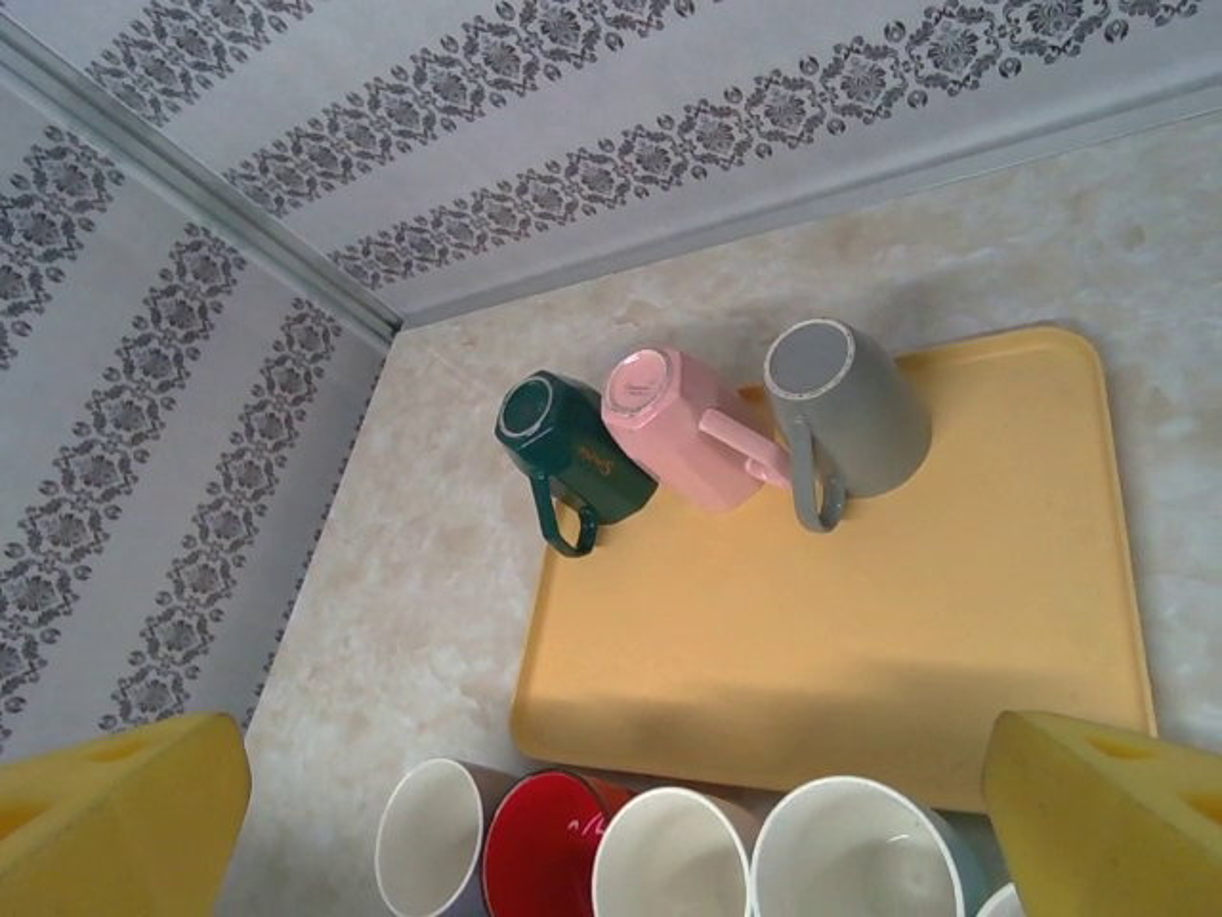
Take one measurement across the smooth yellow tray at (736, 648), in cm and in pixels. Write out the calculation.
Actual size ~ 38.2 cm
Edges: (528, 640), (1126, 551)
Apparent size = sqrt((1126 - 528)**2 + (640 - 551)**2) = 605 px
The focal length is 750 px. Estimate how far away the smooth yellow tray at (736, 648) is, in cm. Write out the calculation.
Distance = focal length * actual size / apparent size = 750 * 38.2 / 605 = 47.4 cm
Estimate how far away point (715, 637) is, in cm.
48.2
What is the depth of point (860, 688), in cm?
41.6
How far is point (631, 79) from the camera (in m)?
0.572
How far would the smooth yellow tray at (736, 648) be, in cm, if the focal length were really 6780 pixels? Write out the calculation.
Distance = focal length * actual size / apparent size = 6780 * 38.2 / 605 = 428.1 cm
